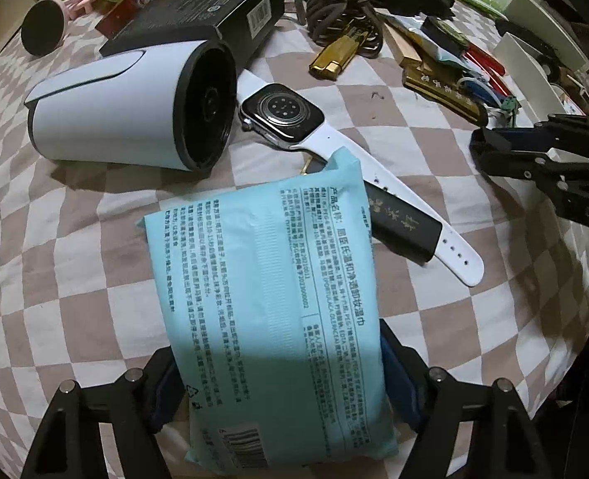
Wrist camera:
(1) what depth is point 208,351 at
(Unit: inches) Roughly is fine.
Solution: roughly 3 in
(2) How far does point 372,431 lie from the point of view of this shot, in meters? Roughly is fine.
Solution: roughly 0.08 m
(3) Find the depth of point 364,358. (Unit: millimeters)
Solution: roughly 83 mm
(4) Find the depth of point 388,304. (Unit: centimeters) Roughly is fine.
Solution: roughly 12 cm
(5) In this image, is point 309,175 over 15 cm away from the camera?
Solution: no
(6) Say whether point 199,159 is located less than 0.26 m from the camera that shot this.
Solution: yes
